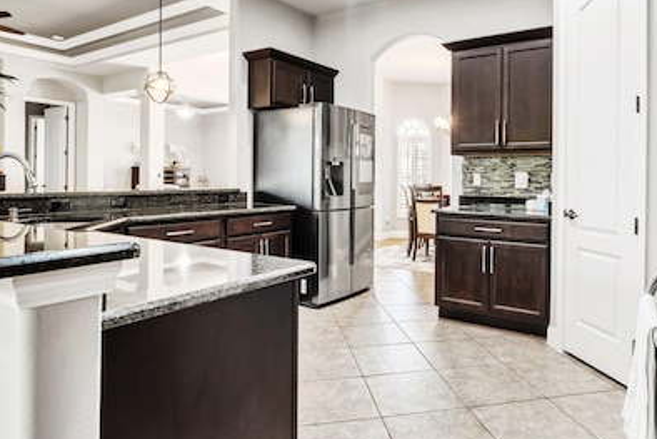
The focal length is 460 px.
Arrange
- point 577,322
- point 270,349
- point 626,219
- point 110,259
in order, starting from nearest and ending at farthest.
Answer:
point 110,259, point 270,349, point 626,219, point 577,322

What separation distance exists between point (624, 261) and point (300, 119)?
283 centimetres

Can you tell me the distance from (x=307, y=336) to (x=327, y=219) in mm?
1163

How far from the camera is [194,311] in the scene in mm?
1202

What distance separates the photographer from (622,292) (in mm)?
2475

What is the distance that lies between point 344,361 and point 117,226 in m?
1.67

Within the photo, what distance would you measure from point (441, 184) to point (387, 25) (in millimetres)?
4798

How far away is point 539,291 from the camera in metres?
3.26

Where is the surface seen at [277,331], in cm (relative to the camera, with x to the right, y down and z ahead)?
(-14, 33, 144)

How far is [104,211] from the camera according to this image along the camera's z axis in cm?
364

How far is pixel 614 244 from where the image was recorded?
2518mm

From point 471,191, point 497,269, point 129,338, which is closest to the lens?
point 129,338

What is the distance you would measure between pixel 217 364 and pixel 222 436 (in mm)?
194

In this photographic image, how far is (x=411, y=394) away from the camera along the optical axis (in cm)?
256

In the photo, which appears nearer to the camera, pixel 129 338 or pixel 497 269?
pixel 129 338

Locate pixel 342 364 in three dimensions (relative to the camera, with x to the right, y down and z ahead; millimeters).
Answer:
(106, 895, 2992)

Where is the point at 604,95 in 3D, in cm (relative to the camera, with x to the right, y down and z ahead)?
(164, -73, 255)

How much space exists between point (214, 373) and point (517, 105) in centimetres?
314

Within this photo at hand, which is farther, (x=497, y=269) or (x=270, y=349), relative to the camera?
(x=497, y=269)

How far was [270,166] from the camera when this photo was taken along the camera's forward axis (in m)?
4.51

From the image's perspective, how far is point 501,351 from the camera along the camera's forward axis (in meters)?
3.11

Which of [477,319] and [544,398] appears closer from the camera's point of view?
[544,398]

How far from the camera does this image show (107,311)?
0.98m
